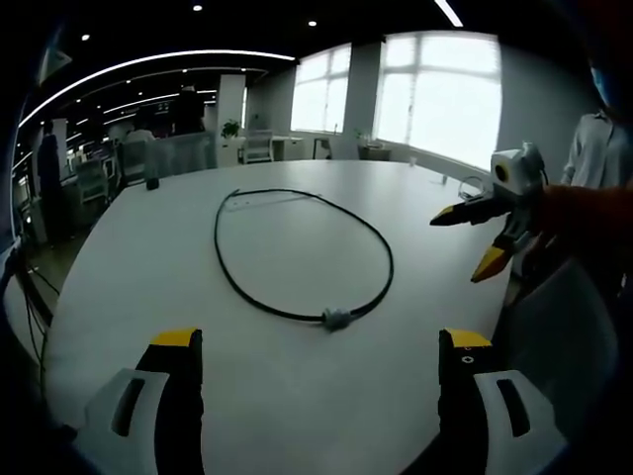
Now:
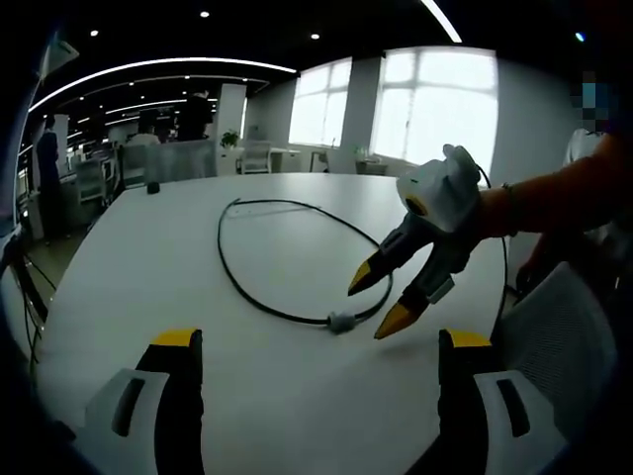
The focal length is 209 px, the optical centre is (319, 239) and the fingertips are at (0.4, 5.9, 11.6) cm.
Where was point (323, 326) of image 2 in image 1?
[318, 323]
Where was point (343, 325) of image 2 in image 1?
[338, 321]
